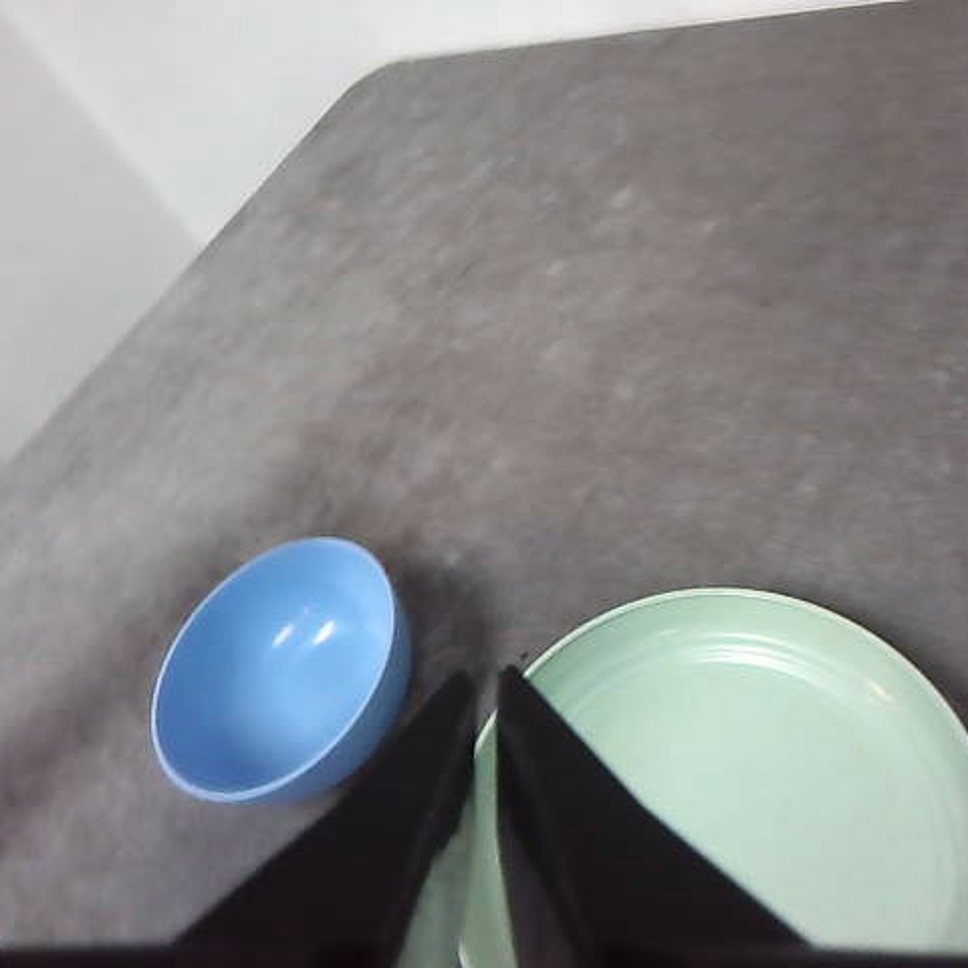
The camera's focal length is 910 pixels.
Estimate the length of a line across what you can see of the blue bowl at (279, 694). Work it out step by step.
Physical size ≈ 13.1 cm
Edge pixels: (178, 785), (386, 577)
Size in pixels = √((386 - 178)² + (785 - 577)²) = 294 px
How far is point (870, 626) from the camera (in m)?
0.37
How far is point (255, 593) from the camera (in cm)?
49.2
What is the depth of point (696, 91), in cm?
65.6
